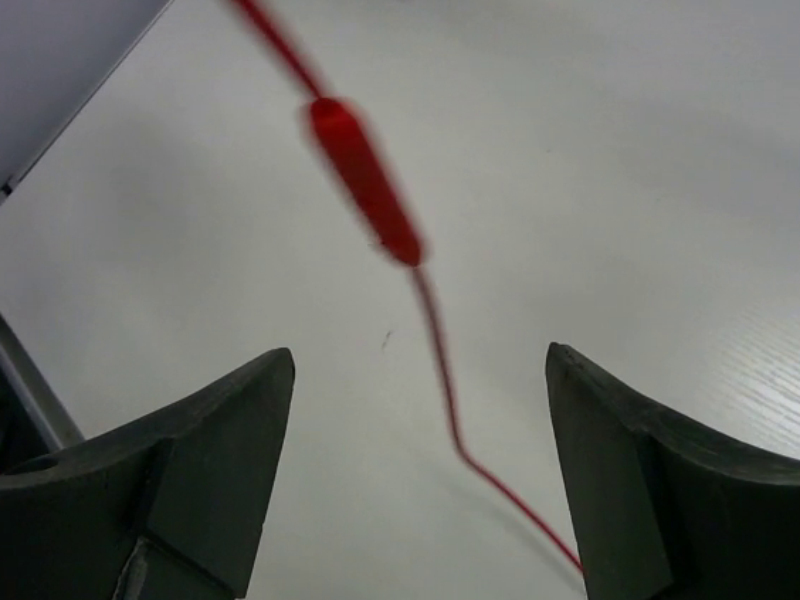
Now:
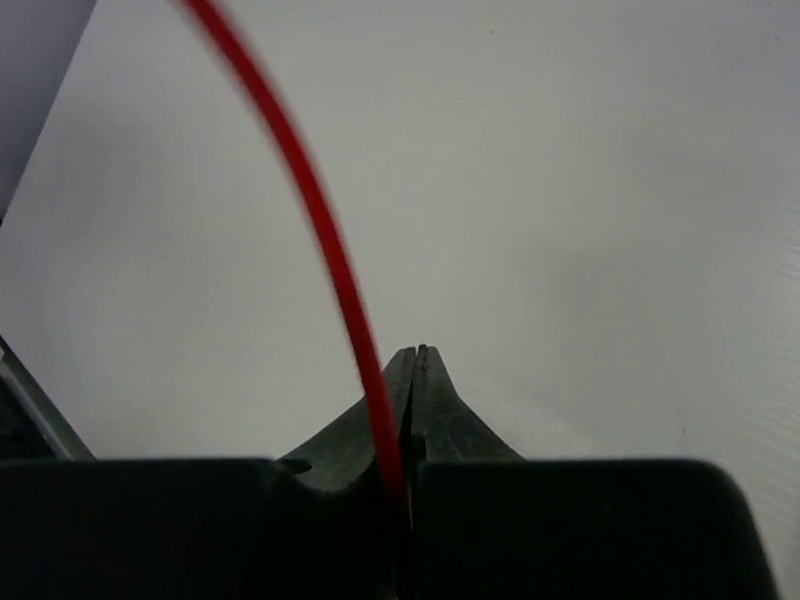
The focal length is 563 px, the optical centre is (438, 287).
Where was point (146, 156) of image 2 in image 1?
[197, 167]
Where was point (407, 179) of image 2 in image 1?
[457, 254]
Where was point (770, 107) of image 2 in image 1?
[761, 274]
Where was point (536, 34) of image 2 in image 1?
[589, 166]
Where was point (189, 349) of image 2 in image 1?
[212, 356]
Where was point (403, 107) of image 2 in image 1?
[463, 192]
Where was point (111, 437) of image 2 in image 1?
[108, 423]
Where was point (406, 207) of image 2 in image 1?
[452, 278]
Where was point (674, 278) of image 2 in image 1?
[671, 387]
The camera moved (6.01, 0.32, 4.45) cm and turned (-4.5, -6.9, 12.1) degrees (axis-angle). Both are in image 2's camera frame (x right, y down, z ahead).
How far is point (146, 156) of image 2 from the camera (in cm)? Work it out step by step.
In image 1: (197, 167)
Lens distortion: small
With the camera's turn undone = (197, 167) rotated by (4.5, 6.9, -12.1) degrees = (247, 172)
Shift in x = 247 − 146 = 101 px
Pixels from centre = 247 − 438 = -191 px
Depth = (focal length × move right − pixels from centre × move ahead) ÷ shift = (563 × 6.01 − (-191) × 4.45) ÷ 101 = (3383.63 − (-849.95)) ÷ 101 = 4233.58 ÷ 101 = 41.9 cm
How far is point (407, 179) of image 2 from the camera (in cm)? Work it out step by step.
In image 1: (457, 254)
Lens distortion: small
With the camera's turn undone = (457, 254) rotated by (4.5, 6.9, -12.1) degrees = (513, 198)
Shift in x = 513 − 407 = 106 px
Pixels from centre = 513 − 438 = 75 px
Depth = (focal length × move right − pixels from centre × move ahead) ÷ shift = (563 × 6.01 − 75 × 4.45) ÷ 106 = (3383.63 − 333.75) ÷ 106 = 3049.88 ÷ 106 = 28.8 cm
